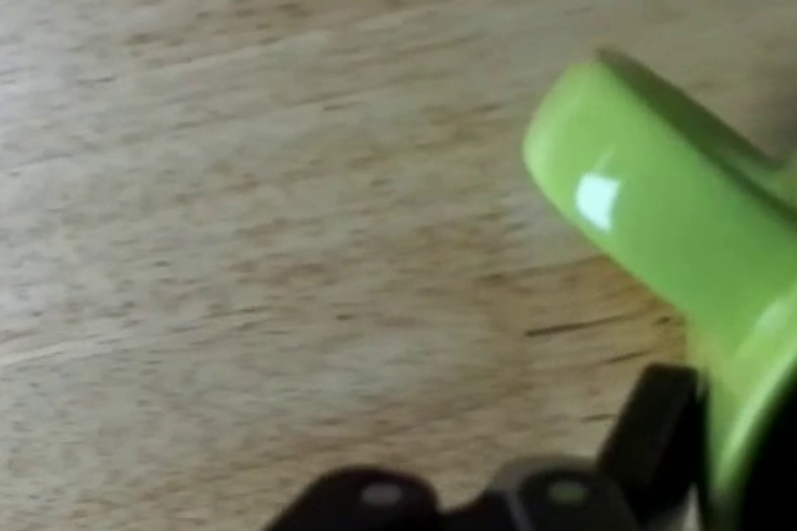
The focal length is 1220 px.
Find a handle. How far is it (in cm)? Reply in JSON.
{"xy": [664, 187], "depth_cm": 14.7}
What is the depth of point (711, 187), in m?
0.145
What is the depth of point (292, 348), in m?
0.236
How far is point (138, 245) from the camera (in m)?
0.234
